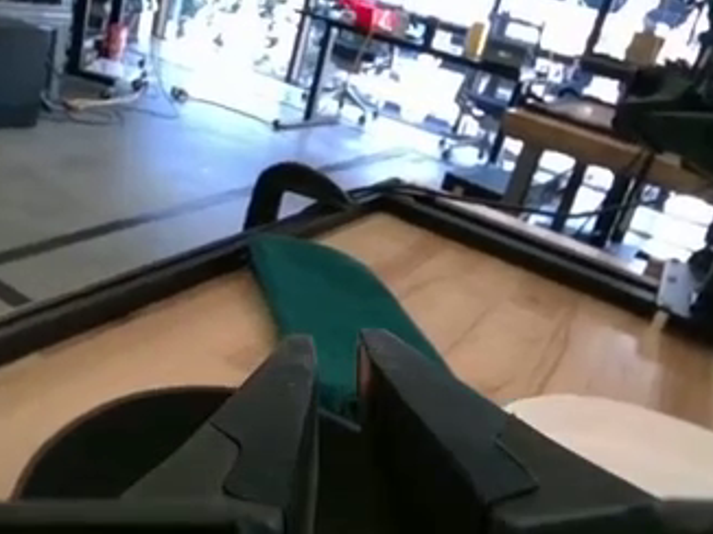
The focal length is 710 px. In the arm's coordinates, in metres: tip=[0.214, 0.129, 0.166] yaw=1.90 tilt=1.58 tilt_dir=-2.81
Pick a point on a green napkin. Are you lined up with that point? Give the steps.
Green napkin: pixel (331, 300)
Going straight down, the gripper lands: below the image
Error right in the image ~ 0.074 m
Error up in the image ~ 0.390 m
Image right, in the arm's axes = (cos(yaw), sin(yaw)) = (cos(1.90), sin(1.90)) = (-0.323, 0.946)
Image up, in the arm's axes = (-sin(yaw), cos(yaw)) = (-0.946, -0.323)
Move = error right * image right + error up * image up = 0.074 * (-0.323, 0.946) + 0.390 * (-0.946, -0.323) = (-0.393, -0.056) m
Target = tip + move = (0.214, 0.129) + (-0.393, -0.056) = (-0.179, 0.073) m
Distance to move = sqrt((-0.393)**2 + (-0.056)**2) = 0.397 m
Lined up (within 0.02 m)? 0.397 >= 0.02, so no
